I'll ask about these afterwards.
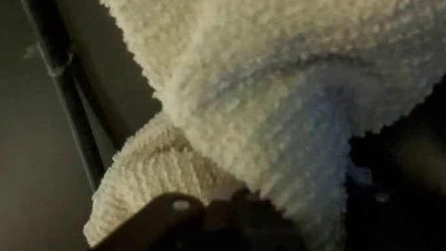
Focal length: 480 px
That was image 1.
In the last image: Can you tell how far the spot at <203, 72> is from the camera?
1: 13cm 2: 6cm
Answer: 1
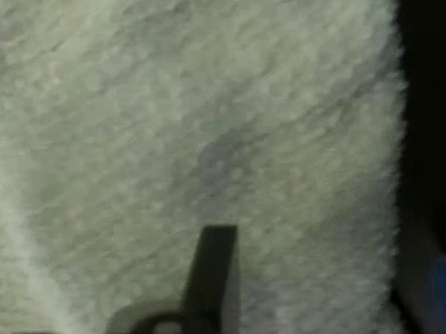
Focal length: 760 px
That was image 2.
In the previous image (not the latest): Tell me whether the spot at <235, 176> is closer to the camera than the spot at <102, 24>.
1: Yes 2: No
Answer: 1
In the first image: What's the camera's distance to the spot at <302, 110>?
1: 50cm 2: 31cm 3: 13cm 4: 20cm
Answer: 3
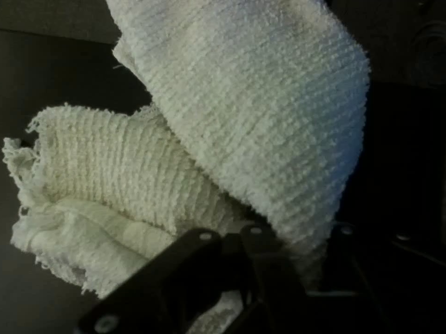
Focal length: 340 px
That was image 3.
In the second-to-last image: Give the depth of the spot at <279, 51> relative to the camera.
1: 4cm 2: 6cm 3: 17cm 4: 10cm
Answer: 3
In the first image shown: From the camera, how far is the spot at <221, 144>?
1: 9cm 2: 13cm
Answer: 2
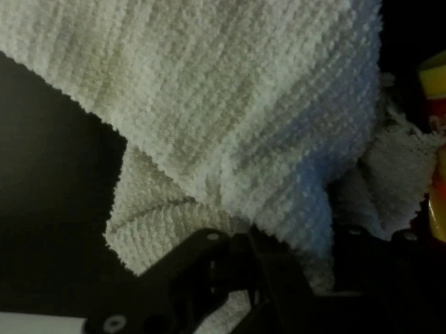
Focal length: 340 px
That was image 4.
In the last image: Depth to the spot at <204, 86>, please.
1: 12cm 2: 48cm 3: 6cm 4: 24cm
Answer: 1
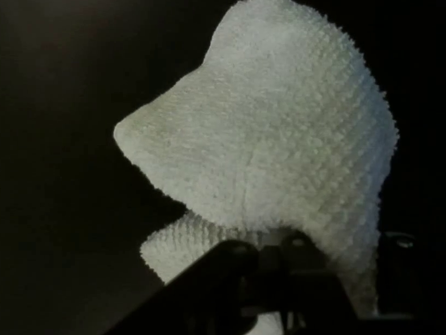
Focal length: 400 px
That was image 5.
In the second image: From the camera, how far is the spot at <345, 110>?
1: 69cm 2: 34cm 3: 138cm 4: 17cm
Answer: 4
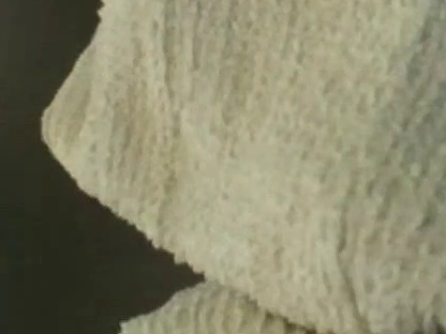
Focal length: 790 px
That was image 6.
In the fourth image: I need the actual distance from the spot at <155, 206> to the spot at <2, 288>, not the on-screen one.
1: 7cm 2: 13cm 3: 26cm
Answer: 2
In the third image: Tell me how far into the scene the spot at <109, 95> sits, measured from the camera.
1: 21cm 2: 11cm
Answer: 1
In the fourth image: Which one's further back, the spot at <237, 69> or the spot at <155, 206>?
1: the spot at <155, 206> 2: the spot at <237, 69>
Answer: 1
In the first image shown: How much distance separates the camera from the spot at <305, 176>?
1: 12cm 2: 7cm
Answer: 1
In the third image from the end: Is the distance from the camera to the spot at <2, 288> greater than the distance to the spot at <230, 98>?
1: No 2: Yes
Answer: 2
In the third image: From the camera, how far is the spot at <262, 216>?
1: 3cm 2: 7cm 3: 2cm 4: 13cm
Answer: 4
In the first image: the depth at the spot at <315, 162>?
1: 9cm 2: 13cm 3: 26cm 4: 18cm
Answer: 2
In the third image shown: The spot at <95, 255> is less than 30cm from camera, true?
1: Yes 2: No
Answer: 1
